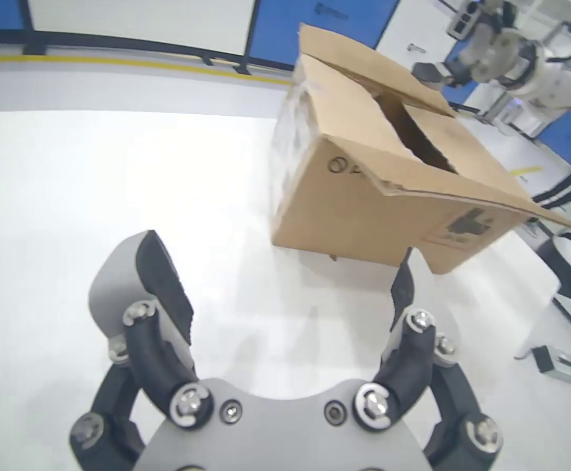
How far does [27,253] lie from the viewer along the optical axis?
222 mm

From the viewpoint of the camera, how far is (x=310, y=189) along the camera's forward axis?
261 mm

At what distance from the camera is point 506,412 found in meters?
0.999

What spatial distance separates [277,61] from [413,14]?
1.677 meters

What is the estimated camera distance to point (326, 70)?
34.7 cm

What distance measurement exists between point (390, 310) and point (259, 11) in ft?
8.566

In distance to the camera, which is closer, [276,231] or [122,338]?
[122,338]

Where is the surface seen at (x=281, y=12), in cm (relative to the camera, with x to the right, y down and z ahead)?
(-3.6, -193.3, 208.0)

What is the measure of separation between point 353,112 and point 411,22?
11.734 ft

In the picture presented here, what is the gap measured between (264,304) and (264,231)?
10.4 centimetres

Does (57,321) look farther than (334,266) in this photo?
No

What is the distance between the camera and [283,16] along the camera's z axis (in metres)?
2.119

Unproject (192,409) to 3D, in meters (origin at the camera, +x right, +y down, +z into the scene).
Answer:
(-0.022, 0.040, 0.055)

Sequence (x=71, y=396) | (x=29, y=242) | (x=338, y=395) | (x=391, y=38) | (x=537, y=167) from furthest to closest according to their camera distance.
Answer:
(x=537, y=167)
(x=391, y=38)
(x=29, y=242)
(x=71, y=396)
(x=338, y=395)

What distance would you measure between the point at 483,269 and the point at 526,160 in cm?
521.8

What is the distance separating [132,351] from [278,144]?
1.187 feet

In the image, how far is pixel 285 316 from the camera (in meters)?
0.273

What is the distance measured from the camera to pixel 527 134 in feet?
17.880

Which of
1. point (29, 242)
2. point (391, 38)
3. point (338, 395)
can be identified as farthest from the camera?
point (391, 38)

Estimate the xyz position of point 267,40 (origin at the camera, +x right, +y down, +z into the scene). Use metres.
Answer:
(-0.169, -1.779, 2.217)

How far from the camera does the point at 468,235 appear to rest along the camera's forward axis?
323mm

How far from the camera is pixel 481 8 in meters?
0.279

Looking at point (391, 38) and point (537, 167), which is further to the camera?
point (537, 167)
